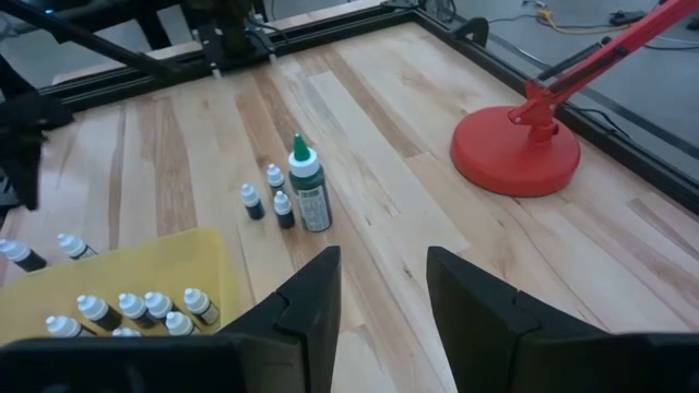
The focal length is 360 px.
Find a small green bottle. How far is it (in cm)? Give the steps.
Position in the image: (307, 174)
Edges: (292, 185), (324, 180)
Apparent span = √((324 − 292)² + (185 − 180)²) = 32 px
Actual span ≈ 3.2 cm
Depth = focal length × actual span ÷ apparent span = 360 × 3.2 ÷ 32 = 36.0 cm
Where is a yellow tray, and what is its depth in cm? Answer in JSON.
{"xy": [178, 263], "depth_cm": 33.6}
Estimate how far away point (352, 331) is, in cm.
31.6
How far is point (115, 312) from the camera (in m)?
0.33
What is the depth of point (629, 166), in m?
0.41
